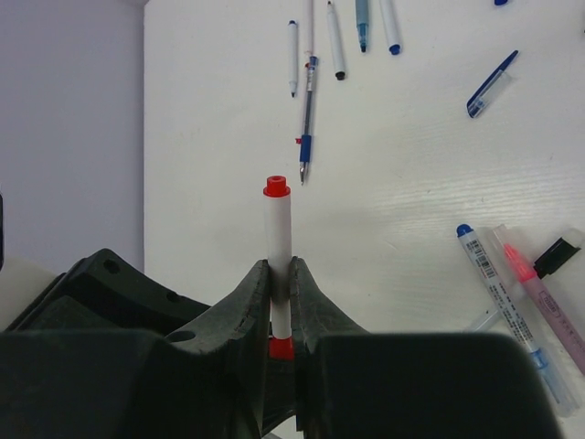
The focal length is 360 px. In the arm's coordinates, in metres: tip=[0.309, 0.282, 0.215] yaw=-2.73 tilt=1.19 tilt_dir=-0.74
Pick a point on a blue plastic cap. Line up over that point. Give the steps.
Blue plastic cap: at (463, 229)
Where the gripper would land: (462, 266)
Error right in the picture ~ 0.013 m
Error up in the picture ~ 0.026 m
Picture right, in the arm's axes = (cos(yaw), sin(yaw)) = (cos(-2.73), sin(-2.73)) = (-0.916, -0.400)
Picture up, in the arm's axes = (-sin(yaw), cos(yaw)) = (0.400, -0.916)
Move = error right * picture right + error up * picture up = 0.013 * (-0.916, -0.400) + 0.026 * (0.400, -0.916) = (-0.002, -0.029) m
New position = tip + move = (0.309, 0.282) + (-0.002, -0.029) = (0.307, 0.253) m
Distance to move = sqrt((-0.002)**2 + (-0.029)**2) = 0.029 m
Lined up before the move (within 0.02 m)? 0.029 >= 0.02, so no
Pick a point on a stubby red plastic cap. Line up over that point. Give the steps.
Stubby red plastic cap: at (277, 187)
Where the gripper would land: (462, 266)
Error right in the picture ~ 0.021 m, after correcting for the viewing angle (in raw pixels, the point is left of the landing spot)
Error up in the picture ~ 0.027 m
Picture right, in the arm's axes = (cos(yaw), sin(yaw)) = (cos(-2.73), sin(-2.73)) = (-0.916, -0.400)
Picture up, in the arm's axes = (-sin(yaw), cos(yaw)) = (0.400, -0.916)
Move = error right * picture right + error up * picture up = 0.021 * (-0.916, -0.400) + 0.027 * (0.400, -0.916) = (-0.008, -0.033) m
New position = tip + move = (0.309, 0.282) + (-0.008, -0.033) = (0.301, 0.249) m
Distance to move = sqrt((-0.008)**2 + (-0.033)**2) = 0.034 m
Lined up before the move (within 0.02 m)? 0.034 >= 0.02, so no
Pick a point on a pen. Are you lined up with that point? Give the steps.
Pen: at (332, 18)
Where the gripper would land: (462, 266)
Error right in the picture ~ -0.102 m
Error up in the picture ~ 0.254 m
Picture right, in the arm's axes = (cos(yaw), sin(yaw)) = (cos(-2.73), sin(-2.73)) = (-0.916, -0.400)
Picture up, in the arm's axes = (-sin(yaw), cos(yaw)) = (0.400, -0.916)
Move = error right * picture right + error up * picture up = -0.102 * (-0.916, -0.400) + 0.254 * (0.400, -0.916) = (0.195, -0.192) m
New position = tip + move = (0.309, 0.282) + (0.195, -0.192) = (0.504, 0.090) m
Distance to move = sqrt(0.195**2 + (-0.192)**2) = 0.274 m
Lined up (within 0.02 m)? 0.274 >= 0.02, so no
